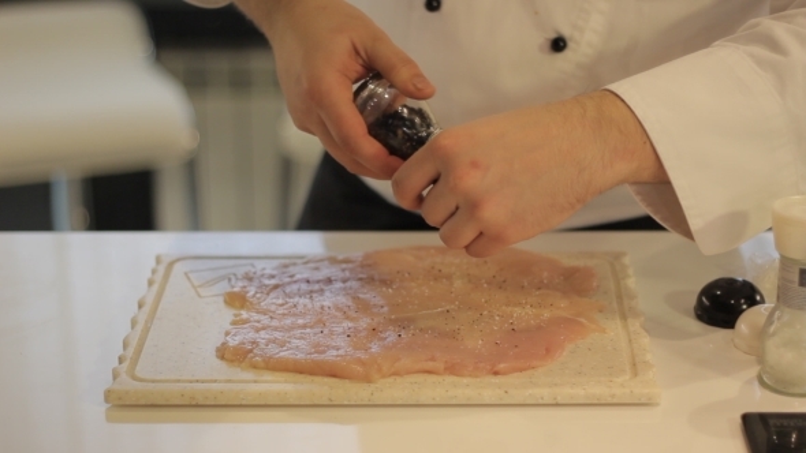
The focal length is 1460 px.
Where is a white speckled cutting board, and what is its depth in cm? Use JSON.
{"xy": [212, 380], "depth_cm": 99.8}
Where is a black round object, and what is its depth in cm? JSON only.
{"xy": [726, 300], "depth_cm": 107.0}
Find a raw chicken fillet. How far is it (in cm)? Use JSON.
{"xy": [410, 313], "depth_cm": 107.3}
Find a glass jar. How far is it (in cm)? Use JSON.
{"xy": [394, 116], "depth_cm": 104.7}
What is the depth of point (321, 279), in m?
1.131
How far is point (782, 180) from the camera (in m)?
1.045
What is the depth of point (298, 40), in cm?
111.1
